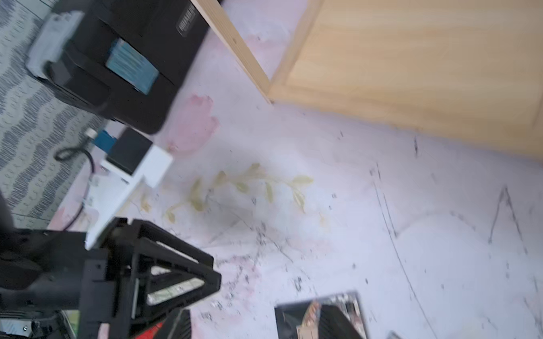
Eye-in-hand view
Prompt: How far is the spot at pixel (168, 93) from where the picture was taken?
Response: Somewhere near 478 mm.

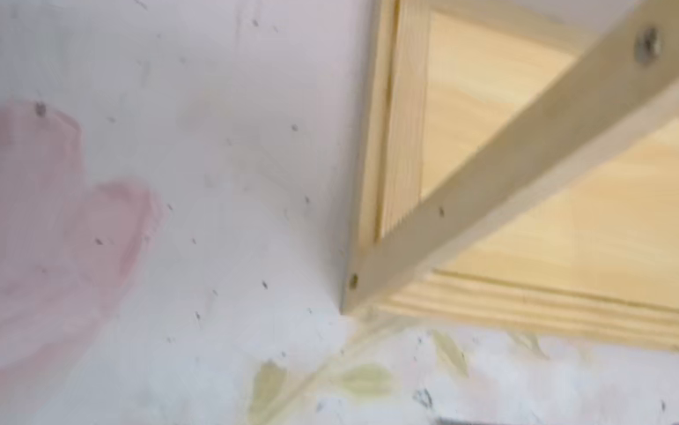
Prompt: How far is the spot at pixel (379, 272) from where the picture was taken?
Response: Somewhere near 238 mm.

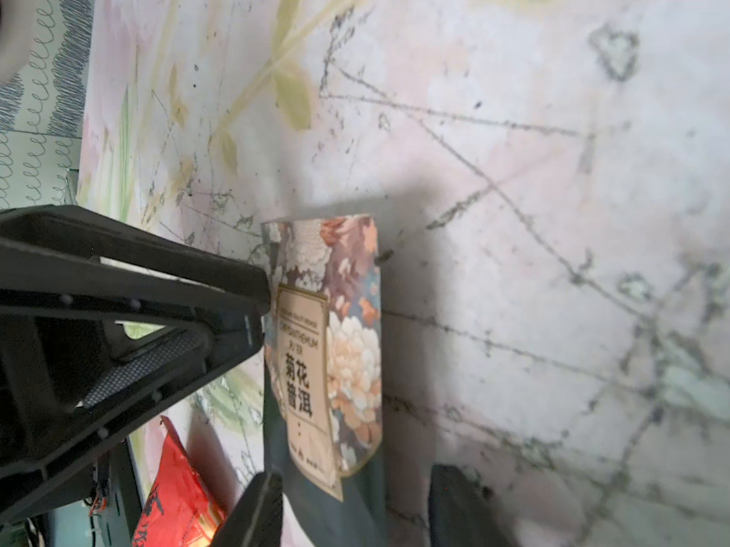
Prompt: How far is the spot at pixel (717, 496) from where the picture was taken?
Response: Somewhere near 65 mm.

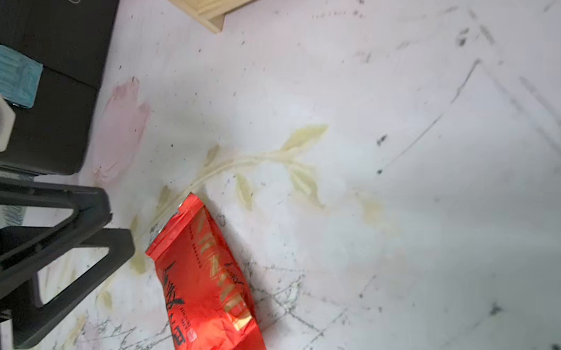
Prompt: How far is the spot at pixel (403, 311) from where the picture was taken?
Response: Somewhere near 144 mm.

